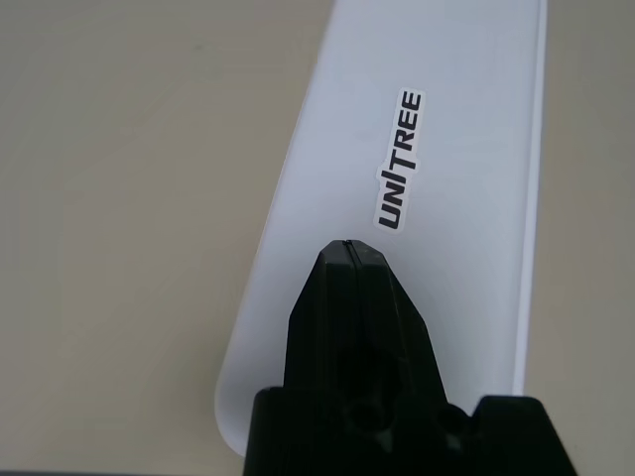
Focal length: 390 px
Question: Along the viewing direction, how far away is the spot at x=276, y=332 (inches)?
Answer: 4.7 inches.

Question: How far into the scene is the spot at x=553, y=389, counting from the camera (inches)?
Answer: 4.6 inches.

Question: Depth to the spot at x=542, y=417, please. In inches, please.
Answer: 2.4 inches.

